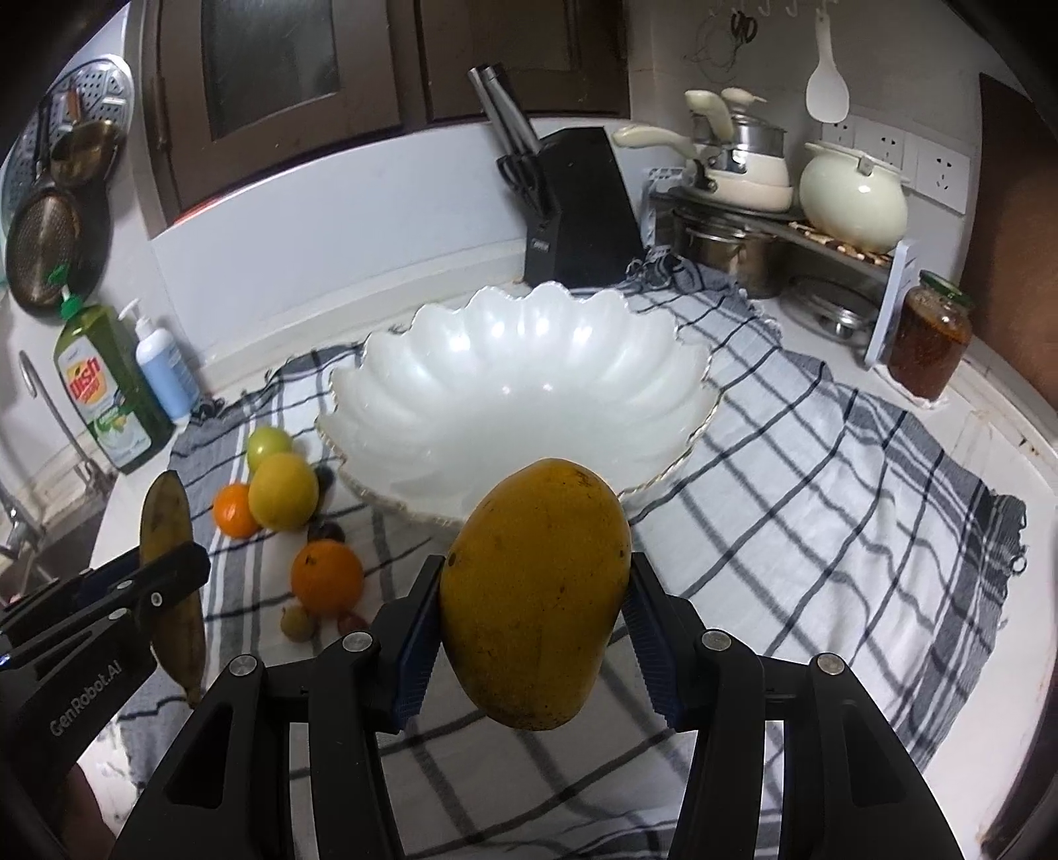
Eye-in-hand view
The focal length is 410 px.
the yellow mango grip opening (millimetres): 46
the rack depth estimate (millimetres): 411
the white scalloped bowl vs the black knife block closest: white scalloped bowl
closer: the yellow mango or the small greenish fruit: yellow mango
